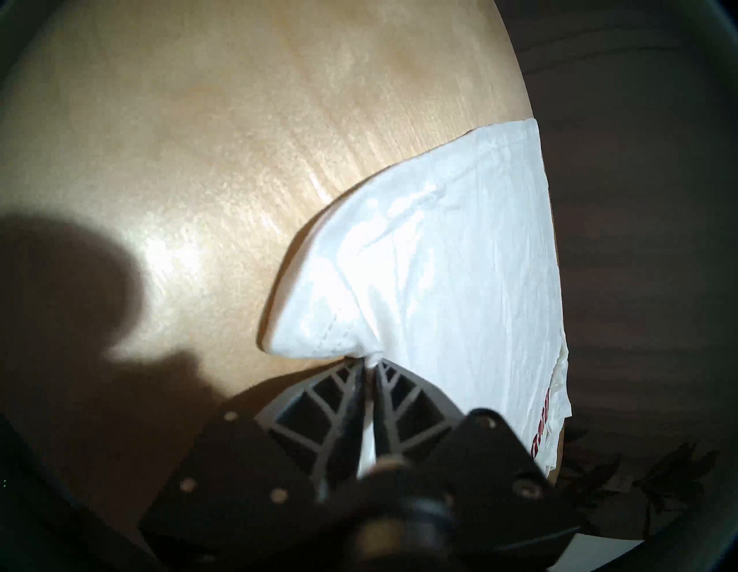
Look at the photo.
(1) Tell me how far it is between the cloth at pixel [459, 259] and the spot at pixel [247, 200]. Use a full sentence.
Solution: A string stretched from the cloth at pixel [459, 259] to the spot at pixel [247, 200] would measure 5.5 inches.
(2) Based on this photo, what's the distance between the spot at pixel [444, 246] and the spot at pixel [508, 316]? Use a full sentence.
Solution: The actual distance between the spot at pixel [444, 246] and the spot at pixel [508, 316] is close to 5.3 inches.
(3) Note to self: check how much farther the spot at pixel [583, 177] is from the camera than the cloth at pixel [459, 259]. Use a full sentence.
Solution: The spot at pixel [583, 177] sits deeper in the scene than the cloth at pixel [459, 259], by 23.9 inches.
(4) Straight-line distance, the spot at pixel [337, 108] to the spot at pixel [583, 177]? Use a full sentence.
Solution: The estimated distance from the spot at pixel [583, 177] to the spot at pixel [337, 108] is 40.0 inches.
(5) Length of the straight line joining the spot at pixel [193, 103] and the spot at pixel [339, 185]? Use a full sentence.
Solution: The distance separating the spot at pixel [193, 103] and the spot at pixel [339, 185] is roughly 2.3 inches.
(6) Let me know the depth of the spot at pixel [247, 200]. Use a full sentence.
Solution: Measured from the camera, the spot at pixel [247, 200] is 3.3 inches away.
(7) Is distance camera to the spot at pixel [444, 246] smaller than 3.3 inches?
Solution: No
